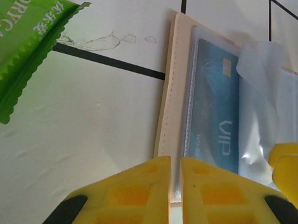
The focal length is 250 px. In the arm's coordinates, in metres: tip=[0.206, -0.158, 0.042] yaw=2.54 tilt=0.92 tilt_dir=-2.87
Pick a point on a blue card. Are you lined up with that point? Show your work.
Blue card: at (213, 108)
Where the gripper would land if it went straight down: (128, 159)
Gap right in the image ≈ 0.053 m
Gap up in the image ≈ 0.027 m
Image right, in the arm's axes = (cos(yaw), sin(yaw)) = (cos(2.54), sin(2.54)) = (-0.824, 0.566)
Image up, in the arm's axes = (-sin(yaw), cos(yaw)) = (-0.566, -0.824)
Move = gap right * image right + gap up * image up = 0.053 * (-0.824, 0.566) + 0.027 * (-0.566, -0.824) = (-0.059, 0.008) m
New position = tip + move = (0.206, -0.158) + (-0.059, 0.008) = (0.147, -0.150) m
Distance to move = sqrt((-0.059)^2 + 0.008^2) = 0.060 m
Lined up (within 0.02 m)? 0.060 >= 0.02, so no
